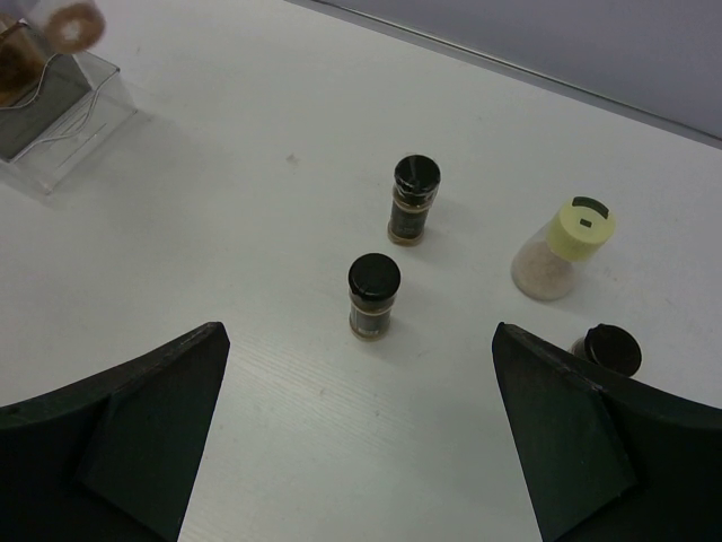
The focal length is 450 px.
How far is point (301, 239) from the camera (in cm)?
47.5
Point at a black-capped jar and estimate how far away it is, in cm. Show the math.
Pixel: (375, 273)
Edges: (350, 296), (395, 296)
Size in pixels = 395 - 350 = 45 px
True size: about 3.5 cm
Depth = focal length * true size / size in pixels = 450 * 3.5 / 45 = 35.0 cm
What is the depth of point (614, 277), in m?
0.46
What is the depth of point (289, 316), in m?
0.44
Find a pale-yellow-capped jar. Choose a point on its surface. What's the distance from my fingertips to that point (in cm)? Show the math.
Where the fingertips would meet: pixel (357, 331), depth: about 14.9 cm
Pale-yellow-capped jar: pixel (543, 268), depth: about 41.2 cm
Ahead = object depth - fingertip depth = 41.2 - 14.9 = 26.3 cm
Right of the fingertips: about 17.3 cm
Down from the fingertips: about -2.2 cm
Straight-line distance = sqrt(ahead^2 + right^2 + down^2) = sqrt(26.3^2 + 17.3^2 + (-2.2)^2) = 31.6 cm
